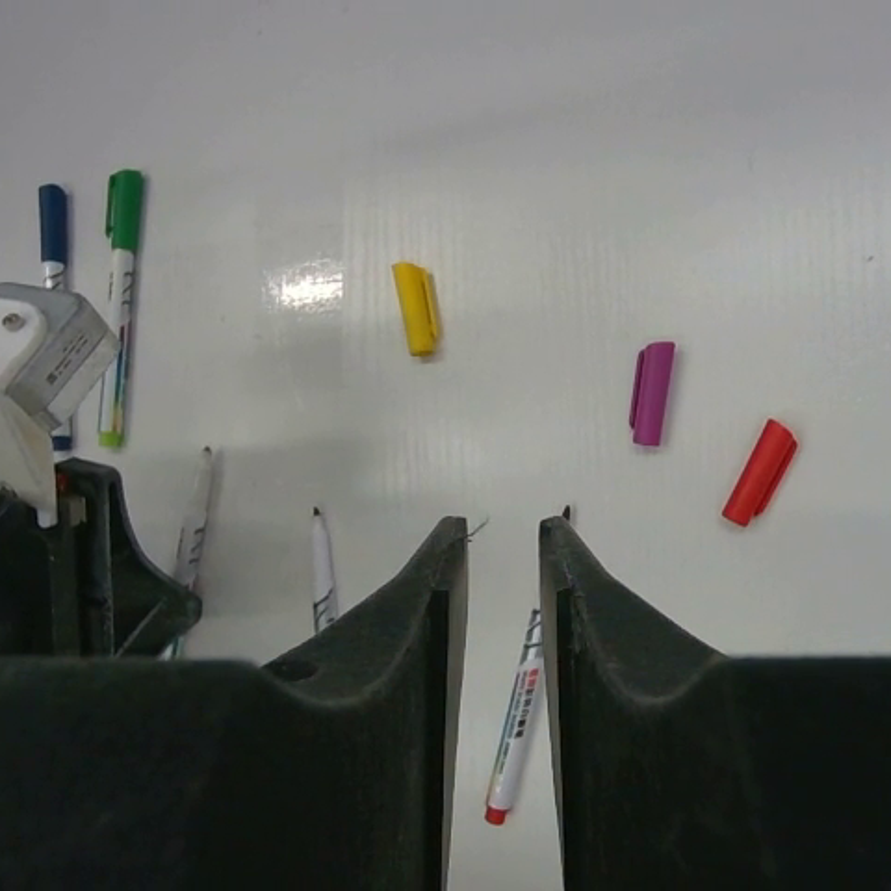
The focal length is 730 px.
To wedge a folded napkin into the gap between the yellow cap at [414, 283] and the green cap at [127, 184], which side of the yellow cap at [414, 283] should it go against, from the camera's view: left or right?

left

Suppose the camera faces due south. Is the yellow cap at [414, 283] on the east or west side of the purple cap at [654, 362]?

east

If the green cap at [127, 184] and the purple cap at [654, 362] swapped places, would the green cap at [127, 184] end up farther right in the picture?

yes

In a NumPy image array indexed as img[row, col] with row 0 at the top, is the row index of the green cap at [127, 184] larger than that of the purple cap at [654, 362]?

no

